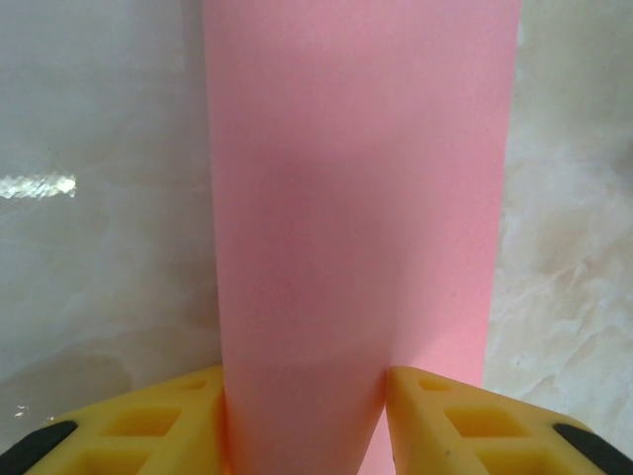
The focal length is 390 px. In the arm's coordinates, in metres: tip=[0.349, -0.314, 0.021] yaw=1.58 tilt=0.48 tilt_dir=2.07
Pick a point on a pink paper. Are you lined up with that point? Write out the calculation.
Pink paper: pixel (359, 111)
Spot straight below the gripper: (313, 383)
Error right in the image ≈ 0.006 m
Error up in the image ≈ 0.062 m
Image right, in the arm's axes = (cos(yaw), sin(yaw)) = (cos(1.58), sin(1.58)) = (-0.009, 1.000)
Image up, in the arm's axes = (-sin(yaw), cos(yaw)) = (-1.000, -0.009)
Move = error right · image right + error up · image up = 0.006 · (-0.009, 1.000) + 0.062 · (-1.000, -0.009) = (-0.062, 0.005) m
Goal = tip + move = (0.349, -0.314) + (-0.062, 0.005) = (0.287, -0.309) m
Length of the move = √((-0.062)² + 0.005²) = 0.062 m
Lined up (within 0.02 m)? 0.062 ≥ 0.02, so no
